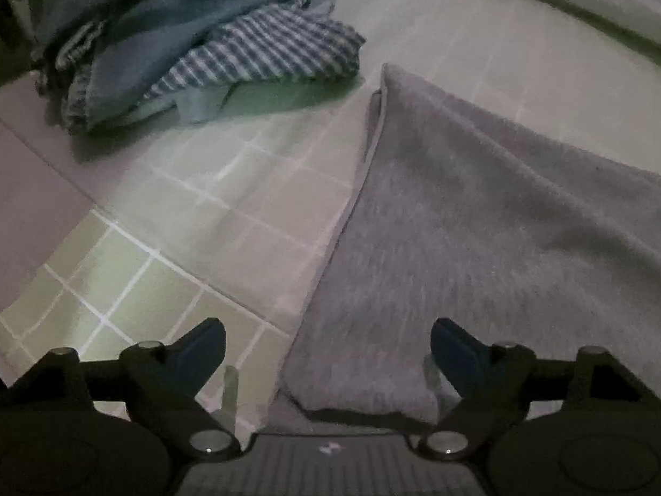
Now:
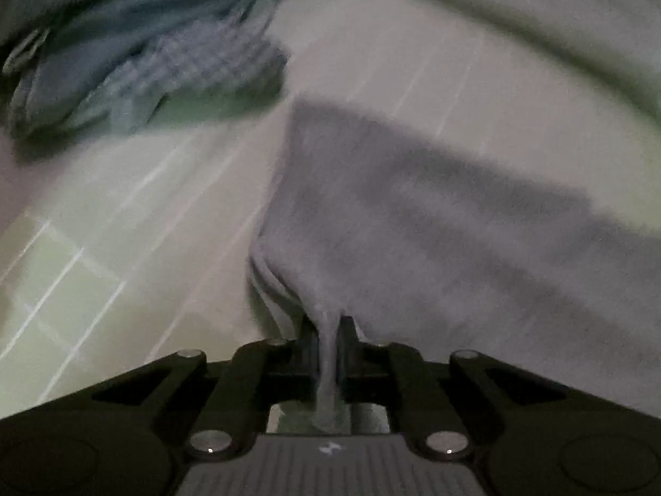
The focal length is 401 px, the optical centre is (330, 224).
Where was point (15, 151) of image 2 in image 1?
[75, 148]
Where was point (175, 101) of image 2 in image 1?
[246, 90]
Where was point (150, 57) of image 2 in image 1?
[216, 46]
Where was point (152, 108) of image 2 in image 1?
[222, 97]
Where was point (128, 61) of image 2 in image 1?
[193, 51]
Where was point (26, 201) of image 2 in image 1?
[90, 201]
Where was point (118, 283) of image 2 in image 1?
[201, 283]
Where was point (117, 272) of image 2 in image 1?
[199, 271]
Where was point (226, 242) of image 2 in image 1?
[316, 235]
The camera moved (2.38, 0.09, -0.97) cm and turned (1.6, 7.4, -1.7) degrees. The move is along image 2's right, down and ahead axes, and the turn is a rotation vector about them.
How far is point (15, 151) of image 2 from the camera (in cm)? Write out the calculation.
Match in image 1: (75, 148)
Lens distortion: too large to triangulate
Depth ≈ 23.8 cm
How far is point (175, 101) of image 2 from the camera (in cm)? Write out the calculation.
Match in image 1: (246, 90)
Lens distortion: too large to triangulate
Depth ≈ 28.7 cm
